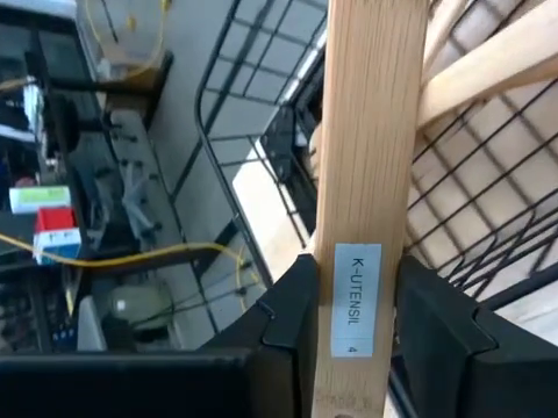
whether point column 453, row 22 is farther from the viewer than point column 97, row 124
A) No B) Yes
A
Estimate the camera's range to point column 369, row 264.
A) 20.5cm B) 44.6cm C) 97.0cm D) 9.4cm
D
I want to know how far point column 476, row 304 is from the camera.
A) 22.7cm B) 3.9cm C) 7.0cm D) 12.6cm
C
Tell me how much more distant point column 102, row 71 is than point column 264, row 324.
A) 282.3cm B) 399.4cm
A
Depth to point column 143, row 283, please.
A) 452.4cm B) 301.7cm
B
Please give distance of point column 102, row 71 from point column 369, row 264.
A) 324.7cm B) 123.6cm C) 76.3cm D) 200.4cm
A
